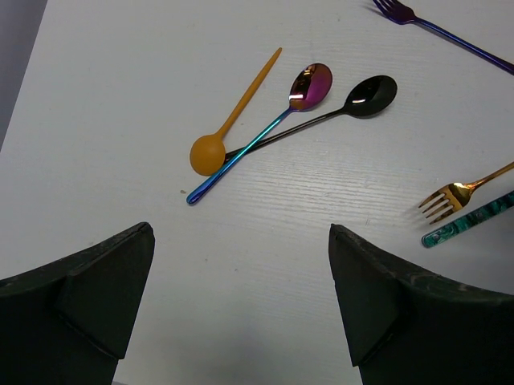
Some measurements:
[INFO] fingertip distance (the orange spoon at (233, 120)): 0.232 metres.
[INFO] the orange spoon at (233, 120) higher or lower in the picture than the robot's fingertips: Higher.
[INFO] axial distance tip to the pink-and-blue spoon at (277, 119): 0.206 metres.
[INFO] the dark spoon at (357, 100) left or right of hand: Right.
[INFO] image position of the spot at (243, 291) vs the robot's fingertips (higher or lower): Lower.
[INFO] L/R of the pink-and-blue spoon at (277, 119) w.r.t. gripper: Right.
